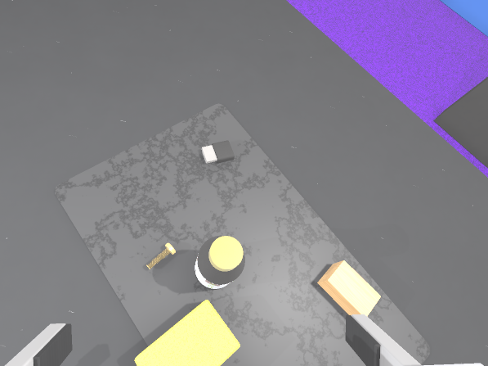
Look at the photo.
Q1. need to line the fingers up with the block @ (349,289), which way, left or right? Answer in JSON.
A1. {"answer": "right"}

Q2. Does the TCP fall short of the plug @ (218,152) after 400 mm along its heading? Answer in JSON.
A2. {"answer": false}

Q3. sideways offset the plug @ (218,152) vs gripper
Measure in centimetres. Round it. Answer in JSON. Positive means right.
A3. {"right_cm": 1}

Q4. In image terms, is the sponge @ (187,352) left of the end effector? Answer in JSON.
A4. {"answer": true}

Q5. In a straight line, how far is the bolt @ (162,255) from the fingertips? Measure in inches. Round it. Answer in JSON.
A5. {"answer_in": 10}

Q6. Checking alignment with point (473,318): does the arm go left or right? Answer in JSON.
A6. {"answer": "right"}

